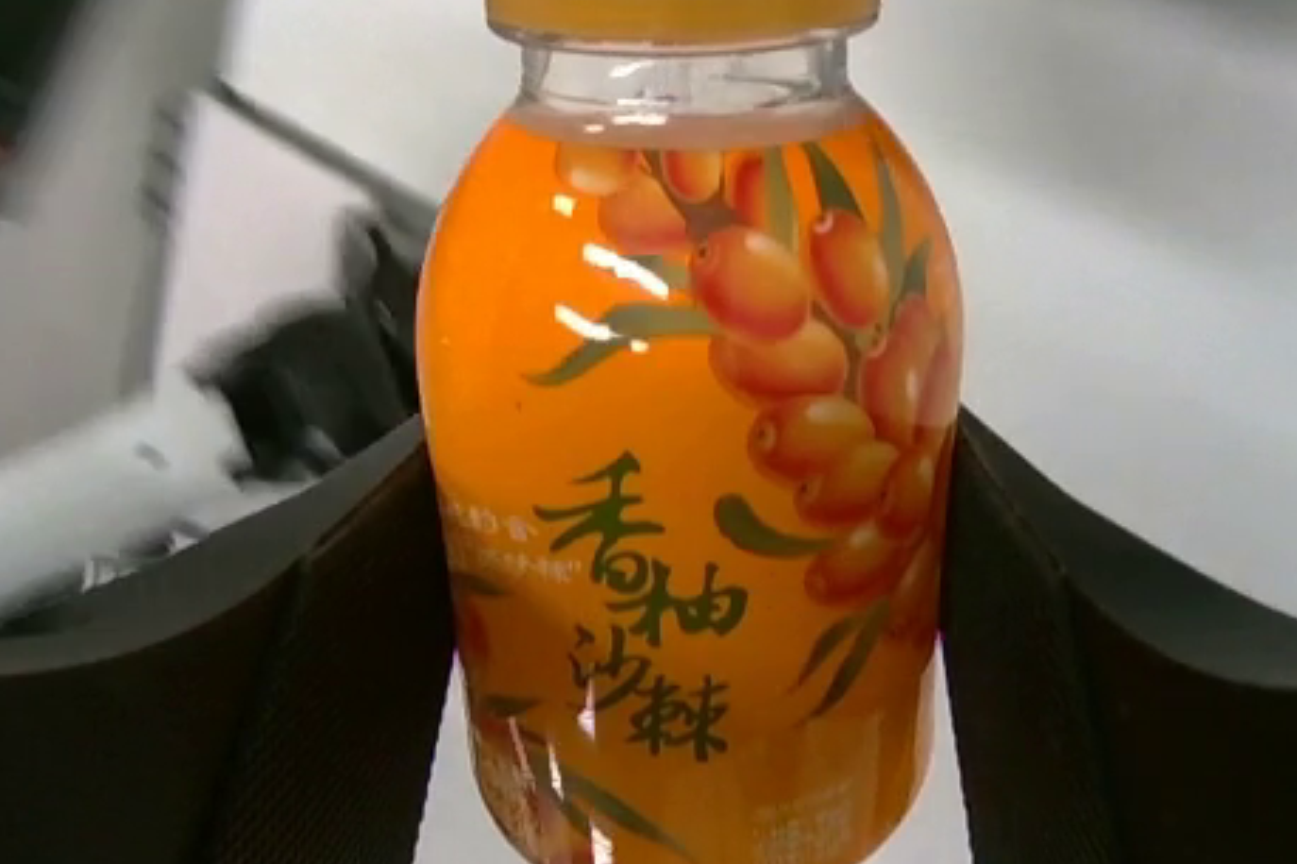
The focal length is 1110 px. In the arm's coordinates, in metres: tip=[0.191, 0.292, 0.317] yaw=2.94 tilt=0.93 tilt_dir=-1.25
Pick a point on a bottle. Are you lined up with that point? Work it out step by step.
Bottle: at (692, 293)
Where the gripper would land, going straight down: (1201, 259)
Error right in the picture ≈ 0.027 m (as if seen from straight overhead; perspective puts the point's pixel left of the landing spot)
Error up in the picture ≈ 0.023 m (as if seen from straight overhead; perspective puts the point's pixel below the landing spot)
Picture right, in the arm's axes = (cos(yaw), sin(yaw)) = (cos(2.94), sin(2.94)) = (-0.980, 0.200)
Picture up, in the arm's axes = (-sin(yaw), cos(yaw)) = (-0.200, -0.980)
Move = error right × picture right + error up × picture up = 0.027 × (-0.980, 0.200) + 0.023 × (-0.200, -0.980) = (-0.031, -0.017) m
Goal = tip + move = (0.191, 0.292) + (-0.031, -0.017) = (0.160, 0.275) m
Length of the move = √((-0.031)² + (-0.017)²) = 0.035 m
Lined up (within 0.02 m)? 0.035 ≥ 0.02, so no
